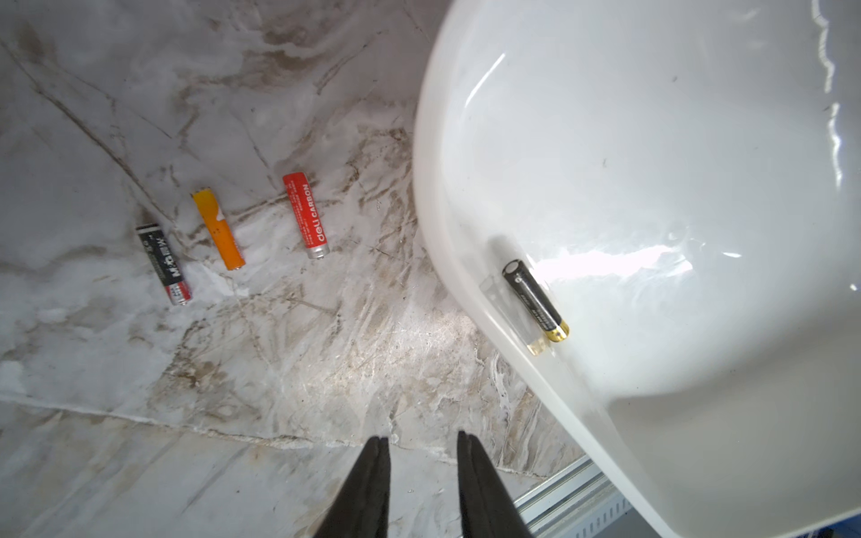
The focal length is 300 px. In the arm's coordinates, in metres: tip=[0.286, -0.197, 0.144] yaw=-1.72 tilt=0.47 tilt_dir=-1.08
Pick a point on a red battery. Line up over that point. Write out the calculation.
Red battery: at (297, 185)
Going straight down, the gripper lands at: (355, 318)
Offset right in the image ≈ -0.032 m
Offset up in the image ≈ 0.084 m
Image right, in the arm's axes = (cos(yaw), sin(yaw)) = (cos(-1.72), sin(-1.72)) = (-0.149, -0.989)
Image up, in the arm's axes = (-sin(yaw), cos(yaw)) = (0.989, -0.149)
Move = offset right × image right + offset up × image up = -0.032 × (-0.149, -0.989) + 0.084 × (0.989, -0.149) = (0.088, 0.019) m
Target = tip + move = (0.286, -0.197) + (0.088, 0.019) = (0.374, -0.178) m
Distance to move = √(0.088² + 0.019²) = 0.090 m
Lined up to begin with (within 0.02 m)? 0.090 ≥ 0.02, so no
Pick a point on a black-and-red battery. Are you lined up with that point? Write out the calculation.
Black-and-red battery: at (150, 234)
Going straight down, the gripper lands at: (355, 318)
Offset right in the image ≈ -0.105 m
Offset up in the image ≈ 0.059 m
Image right, in the arm's axes = (cos(yaw), sin(yaw)) = (cos(-1.72), sin(-1.72)) = (-0.149, -0.989)
Image up, in the arm's axes = (-sin(yaw), cos(yaw)) = (0.989, -0.149)
Move = offset right × image right + offset up × image up = -0.105 × (-0.149, -0.989) + 0.059 × (0.989, -0.149) = (0.074, 0.095) m
Target = tip + move = (0.286, -0.197) + (0.074, 0.095) = (0.360, -0.102) m
Distance to move = √(0.074² + 0.095²) = 0.120 m
Lined up (within 0.02 m)? 0.120 ≥ 0.02, so no
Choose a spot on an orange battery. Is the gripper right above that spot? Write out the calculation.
Orange battery: at (204, 198)
Going straight down, the gripper lands at: (355, 318)
Offset right in the image ≈ -0.079 m
Offset up in the image ≈ 0.077 m
Image right, in the arm's axes = (cos(yaw), sin(yaw)) = (cos(-1.72), sin(-1.72)) = (-0.149, -0.989)
Image up, in the arm's axes = (-sin(yaw), cos(yaw)) = (0.989, -0.149)
Move = offset right × image right + offset up × image up = -0.079 × (-0.149, -0.989) + 0.077 × (0.989, -0.149) = (0.088, 0.067) m
Target = tip + move = (0.286, -0.197) + (0.088, 0.067) = (0.374, -0.130) m
Distance to move = √(0.088² + 0.067²) = 0.111 m
Lined up (within 0.02 m)? 0.111 ≥ 0.02, so no
